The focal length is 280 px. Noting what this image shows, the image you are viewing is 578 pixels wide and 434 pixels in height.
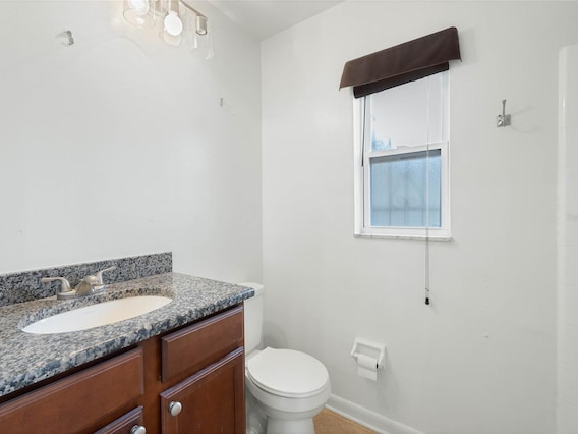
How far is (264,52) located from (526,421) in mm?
2605

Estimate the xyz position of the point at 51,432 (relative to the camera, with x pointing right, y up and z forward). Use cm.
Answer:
(-51, -46, 58)

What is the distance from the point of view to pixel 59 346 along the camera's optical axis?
642mm

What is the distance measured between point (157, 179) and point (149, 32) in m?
0.74

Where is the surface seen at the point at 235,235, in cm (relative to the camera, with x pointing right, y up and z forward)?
(-37, -13, 189)

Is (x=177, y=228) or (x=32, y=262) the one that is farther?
(x=177, y=228)

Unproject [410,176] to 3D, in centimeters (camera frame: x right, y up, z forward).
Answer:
(70, 23, 165)

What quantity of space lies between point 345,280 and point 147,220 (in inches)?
47.3

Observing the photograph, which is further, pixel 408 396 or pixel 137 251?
pixel 408 396

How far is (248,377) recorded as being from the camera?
145 cm

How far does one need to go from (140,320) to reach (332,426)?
1.49 meters

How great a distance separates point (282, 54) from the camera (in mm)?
1999

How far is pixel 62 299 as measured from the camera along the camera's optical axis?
3.30ft

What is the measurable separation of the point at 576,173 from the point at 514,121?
317mm

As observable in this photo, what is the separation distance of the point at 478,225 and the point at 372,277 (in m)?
0.60

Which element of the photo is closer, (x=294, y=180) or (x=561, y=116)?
(x=561, y=116)

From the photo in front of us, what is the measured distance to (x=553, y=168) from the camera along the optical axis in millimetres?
1232

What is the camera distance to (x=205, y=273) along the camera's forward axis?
5.50 feet

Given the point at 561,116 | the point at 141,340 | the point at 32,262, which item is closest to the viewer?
the point at 141,340

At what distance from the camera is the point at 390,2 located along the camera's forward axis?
1587mm

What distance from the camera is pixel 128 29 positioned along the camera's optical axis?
1.30 m

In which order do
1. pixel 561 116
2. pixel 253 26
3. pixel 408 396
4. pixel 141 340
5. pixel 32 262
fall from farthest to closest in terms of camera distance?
1. pixel 253 26
2. pixel 408 396
3. pixel 561 116
4. pixel 32 262
5. pixel 141 340

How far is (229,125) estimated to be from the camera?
184 centimetres
